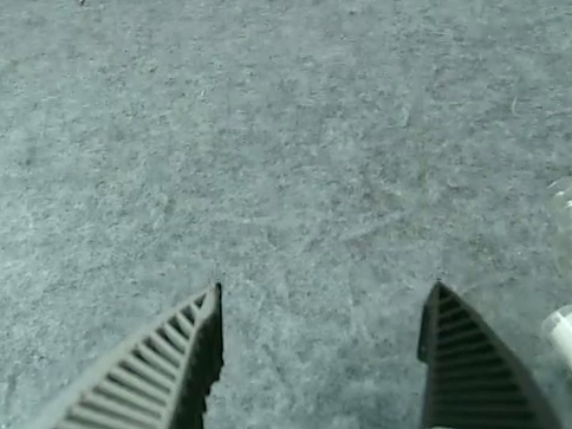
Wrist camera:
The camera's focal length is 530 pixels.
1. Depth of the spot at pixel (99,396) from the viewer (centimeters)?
8.8 cm.
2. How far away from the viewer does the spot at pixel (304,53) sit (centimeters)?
29.3 cm.
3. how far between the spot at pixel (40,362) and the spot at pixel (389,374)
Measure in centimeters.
13.5 cm.
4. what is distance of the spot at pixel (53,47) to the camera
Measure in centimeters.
32.2 cm.
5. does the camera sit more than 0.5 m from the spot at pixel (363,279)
No.
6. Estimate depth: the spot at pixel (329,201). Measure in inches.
9.2 in.
